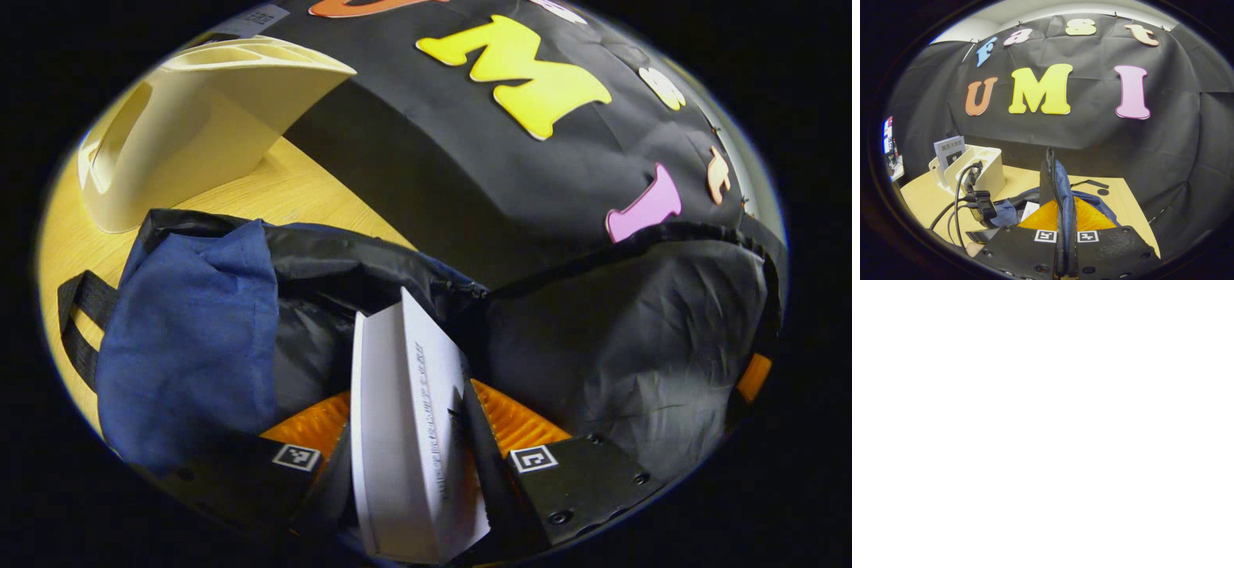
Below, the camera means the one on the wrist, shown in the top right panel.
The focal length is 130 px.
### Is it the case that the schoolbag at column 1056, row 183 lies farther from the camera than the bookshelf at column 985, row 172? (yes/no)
No

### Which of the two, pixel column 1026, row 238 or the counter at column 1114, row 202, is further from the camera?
The counter at column 1114, row 202

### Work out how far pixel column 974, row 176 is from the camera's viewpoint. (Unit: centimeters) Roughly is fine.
33 cm

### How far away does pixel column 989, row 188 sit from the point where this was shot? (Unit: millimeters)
414 mm

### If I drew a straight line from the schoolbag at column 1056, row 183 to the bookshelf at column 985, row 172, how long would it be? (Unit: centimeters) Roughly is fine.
35 cm

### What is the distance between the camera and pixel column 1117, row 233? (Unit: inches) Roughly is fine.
2 in

